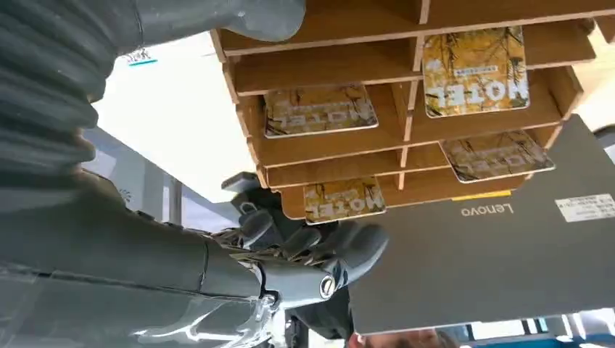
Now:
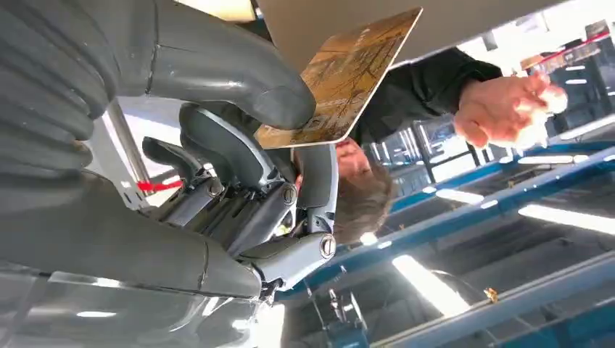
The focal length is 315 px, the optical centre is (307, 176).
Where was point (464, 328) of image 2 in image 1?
out of view
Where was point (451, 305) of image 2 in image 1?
out of view
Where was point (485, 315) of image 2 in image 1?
out of view
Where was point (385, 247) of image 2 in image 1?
out of view
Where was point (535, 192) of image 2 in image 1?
out of view
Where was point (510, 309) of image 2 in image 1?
out of view
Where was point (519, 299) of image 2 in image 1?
out of view
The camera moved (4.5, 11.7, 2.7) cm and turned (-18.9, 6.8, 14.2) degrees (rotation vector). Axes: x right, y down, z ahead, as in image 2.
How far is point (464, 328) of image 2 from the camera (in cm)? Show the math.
Match in image 1: out of view, so can't triangulate
Estimated depth ~ 232.3 cm
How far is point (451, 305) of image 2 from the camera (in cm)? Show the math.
Match in image 1: out of view, so can't triangulate
Estimated depth ~ 245.1 cm
